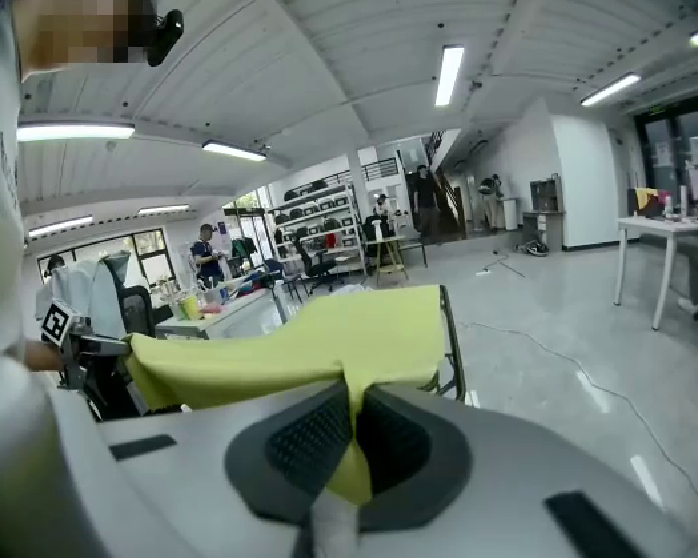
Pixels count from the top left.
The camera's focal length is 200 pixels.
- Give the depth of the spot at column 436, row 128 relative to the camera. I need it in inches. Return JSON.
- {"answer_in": 125.5}
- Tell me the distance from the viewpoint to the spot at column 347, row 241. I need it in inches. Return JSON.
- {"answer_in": 160.2}
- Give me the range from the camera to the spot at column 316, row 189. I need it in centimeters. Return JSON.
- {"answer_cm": 387.1}
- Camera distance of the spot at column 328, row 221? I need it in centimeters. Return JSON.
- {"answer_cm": 401.5}
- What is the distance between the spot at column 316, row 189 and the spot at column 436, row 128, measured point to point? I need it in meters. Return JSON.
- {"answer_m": 2.677}
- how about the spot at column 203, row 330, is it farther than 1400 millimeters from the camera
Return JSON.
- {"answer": false}
